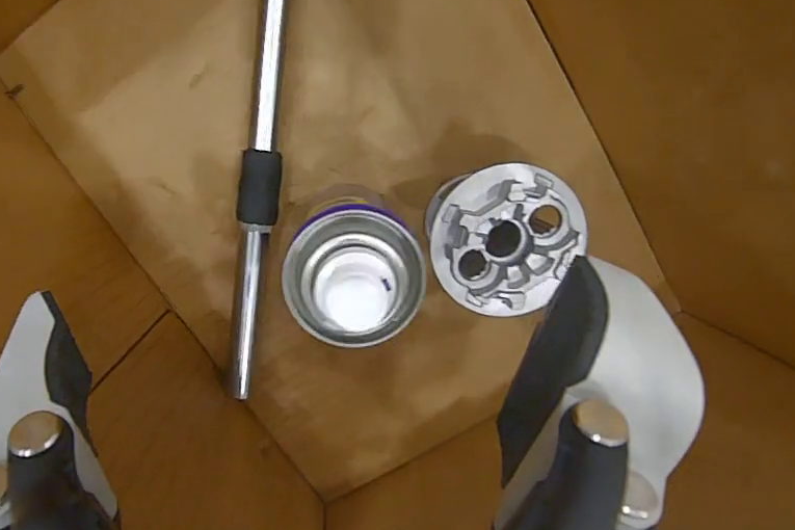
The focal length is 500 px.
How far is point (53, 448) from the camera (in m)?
0.07
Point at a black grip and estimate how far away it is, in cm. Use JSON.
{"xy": [262, 167], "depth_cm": 22.1}
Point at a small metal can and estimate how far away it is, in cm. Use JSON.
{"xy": [354, 266], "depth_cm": 16.1}
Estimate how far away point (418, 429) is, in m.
0.27
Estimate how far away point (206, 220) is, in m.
0.25
